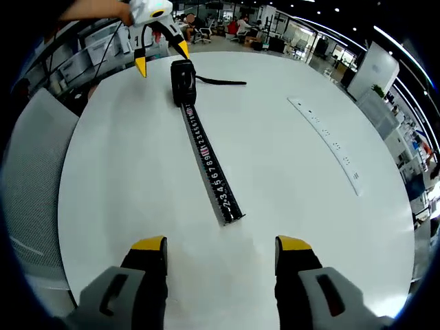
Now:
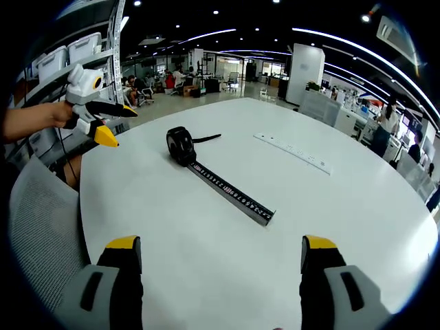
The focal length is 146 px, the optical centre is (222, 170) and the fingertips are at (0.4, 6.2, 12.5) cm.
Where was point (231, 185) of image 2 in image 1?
[211, 147]
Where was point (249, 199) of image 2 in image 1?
[223, 178]
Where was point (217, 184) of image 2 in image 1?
[197, 139]
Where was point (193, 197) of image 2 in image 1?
[165, 146]
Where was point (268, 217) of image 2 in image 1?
[232, 217]
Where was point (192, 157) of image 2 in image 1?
[191, 98]
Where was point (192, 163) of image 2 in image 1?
[187, 105]
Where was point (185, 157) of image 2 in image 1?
[184, 95]
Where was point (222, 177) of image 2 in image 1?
[206, 133]
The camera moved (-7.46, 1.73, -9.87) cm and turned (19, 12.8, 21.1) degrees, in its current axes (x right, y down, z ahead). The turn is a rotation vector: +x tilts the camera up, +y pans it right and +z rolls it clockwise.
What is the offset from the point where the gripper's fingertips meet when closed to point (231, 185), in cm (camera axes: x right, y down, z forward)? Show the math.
Same point in image 1: (211, 147)
Lens distortion: small
With the camera's turn undone = (211, 147) rotated by (-19, -12.8, -21.1) degrees = (178, 207)
Parallax in x = 178 − 231 = -53 px
Pixels from centre = 178 − 222 = -44 px
Depth = (focal length × move right − pixels from centre × move ahead) ÷ parallax = (146 × (-7.46) − (-44) × (-9.87)) ÷ (-53) = (-1089.16 − 434.28) ÷ (-53) = -1523.44 ÷ (-53) = 28.7 cm
Right of the camera = (x − centre x) × depth ÷ focal length = (231 − 222) × 28.7 ÷ 146 = 1.8 cm
Down from the camera = (y − centre y) × depth ÷ focal length = (185 − 170) × 28.7 ÷ 146 = 2.9 cm
From the fingertips = (right, down, depth) − fingertips = (1.8, 2.9, 28.7) − (0.4, 6.2, 12.5) = (1.4, -3.3, 16.2) cm
Between the fingers? no
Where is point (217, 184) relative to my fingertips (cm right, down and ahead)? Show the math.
Same point in image 1: (197, 139)
Lens distortion: small
With the camera's turn undone = (197, 139) rotated by (-19, -12.8, -21.1) degrees = (161, 205)
Parallax in x = 161 − 217 = -56 px
Pixels from centre = 161 − 222 = -61 px
Depth = (focal length × move right − pixels from centre × move ahead) ÷ parallax = (146 × (-7.46) − (-61) × (-9.87)) ÷ (-56) = (-1089.16 − 602.07) ÷ (-56) = -1691.23 ÷ (-56) = 30.2 cm
Right of the camera = (x − centre x) × depth ÷ focal length = (217 − 222) × 30.2 ÷ 146 = -1.0 cm
Down from the camera = (y − centre y) × depth ÷ focal length = (184 − 170) × 30.2 ÷ 146 = 2.9 cm
From the fingertips = (right, down, depth) − fingertips = (-1.0, 2.9, 30.2) − (0.4, 6.2, 12.5) = (-1.4, -3.3, 17.7) cm
Between the fingers? no
